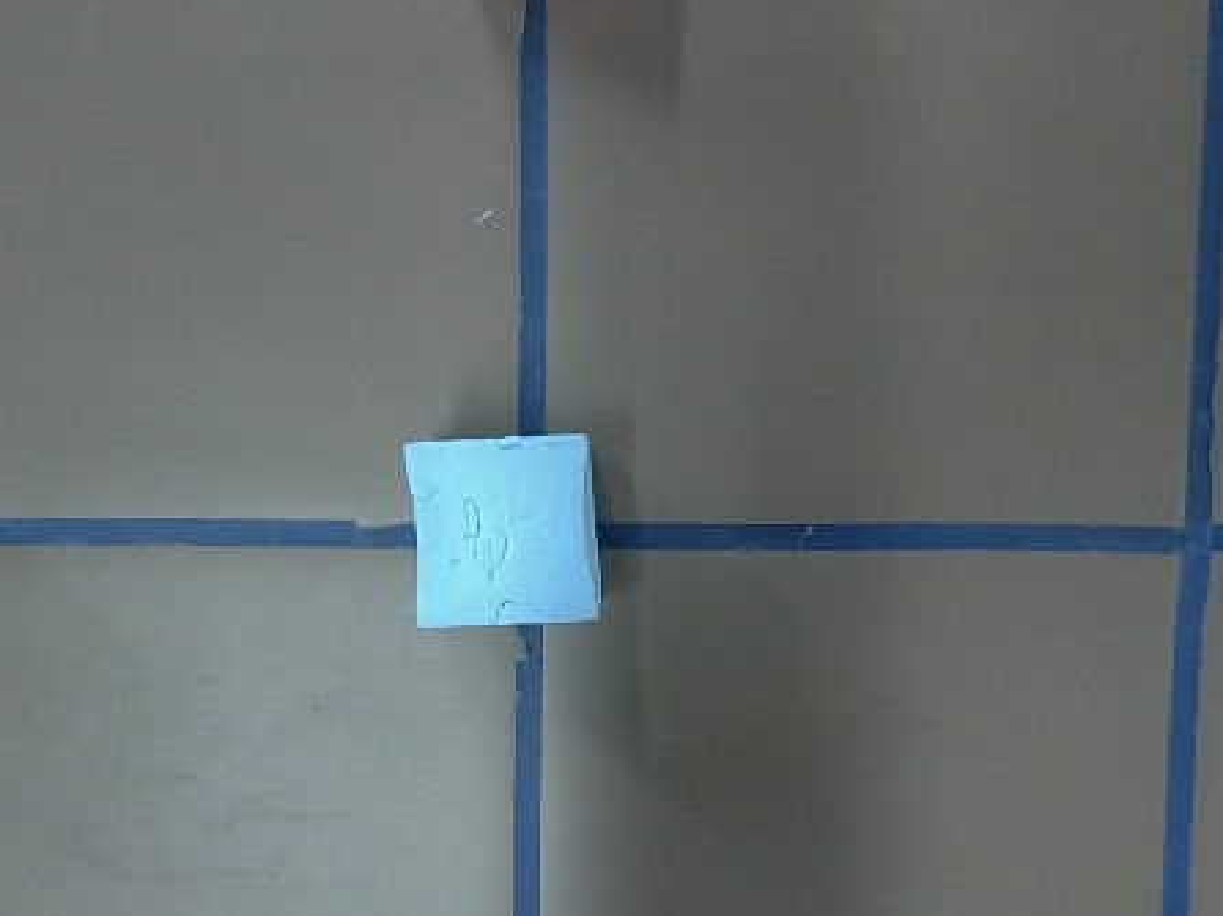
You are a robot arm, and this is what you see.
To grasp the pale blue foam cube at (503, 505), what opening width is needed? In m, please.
0.055 m

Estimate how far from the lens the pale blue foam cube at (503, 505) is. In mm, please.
401 mm

